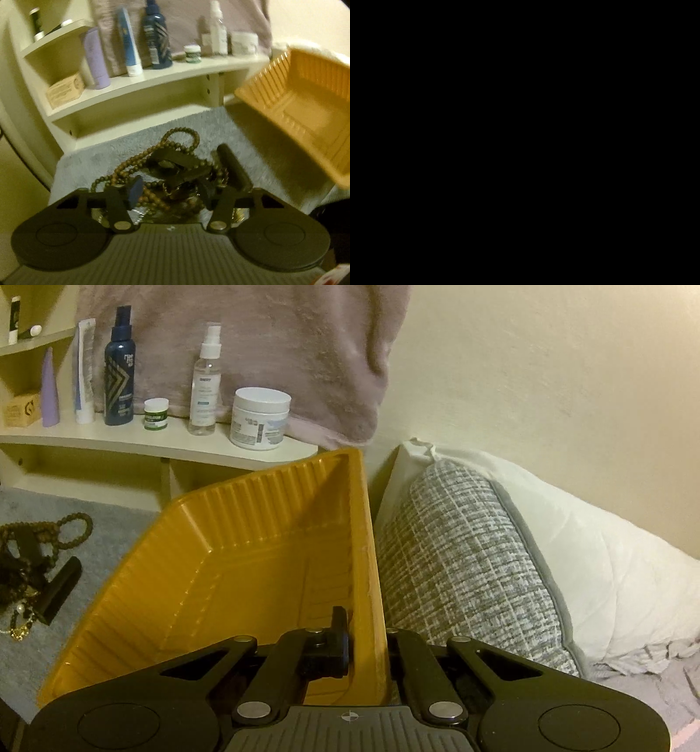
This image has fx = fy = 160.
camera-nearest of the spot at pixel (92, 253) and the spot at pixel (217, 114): The spot at pixel (92, 253).
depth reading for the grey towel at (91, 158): 259 mm.
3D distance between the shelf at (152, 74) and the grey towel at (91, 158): 179 mm.
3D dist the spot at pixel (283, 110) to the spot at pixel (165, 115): 246 mm.
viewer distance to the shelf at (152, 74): 263 mm.
